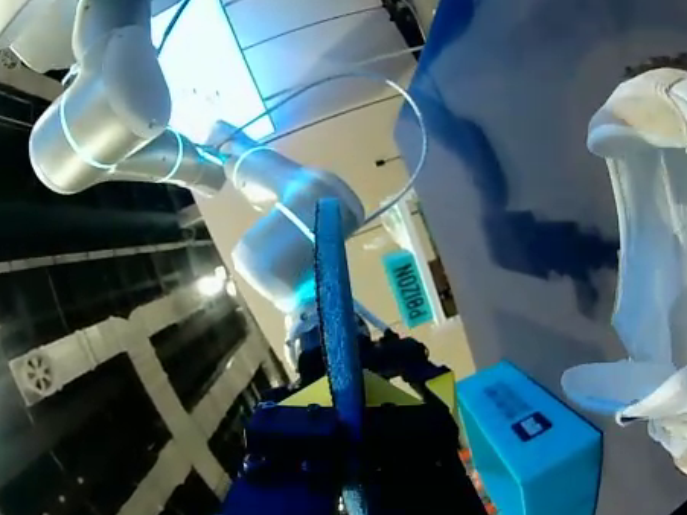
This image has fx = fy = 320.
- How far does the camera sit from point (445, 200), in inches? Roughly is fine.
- 27 in.
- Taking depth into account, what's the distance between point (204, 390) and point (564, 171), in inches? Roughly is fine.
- 240 in.
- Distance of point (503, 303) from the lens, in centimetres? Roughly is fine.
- 57 cm.
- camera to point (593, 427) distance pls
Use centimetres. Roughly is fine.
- 31 cm.
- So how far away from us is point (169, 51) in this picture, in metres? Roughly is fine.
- 1.30 m.
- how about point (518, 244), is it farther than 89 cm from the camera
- No.
